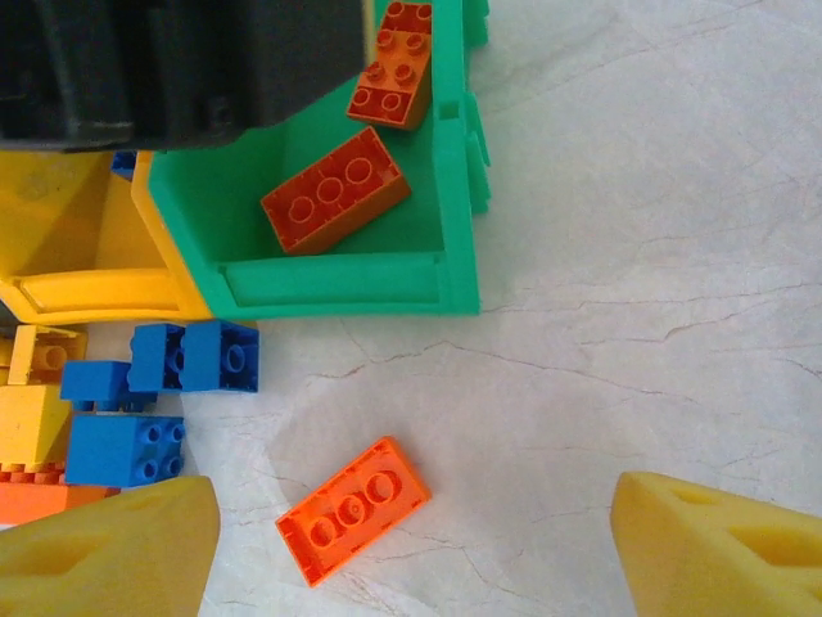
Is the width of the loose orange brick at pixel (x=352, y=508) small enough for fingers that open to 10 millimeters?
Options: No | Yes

No

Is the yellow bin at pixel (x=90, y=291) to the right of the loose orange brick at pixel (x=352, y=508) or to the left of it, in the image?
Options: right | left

left

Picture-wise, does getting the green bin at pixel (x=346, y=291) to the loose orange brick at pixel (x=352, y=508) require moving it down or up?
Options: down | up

down

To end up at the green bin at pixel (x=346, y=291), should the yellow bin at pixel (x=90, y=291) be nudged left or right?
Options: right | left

right

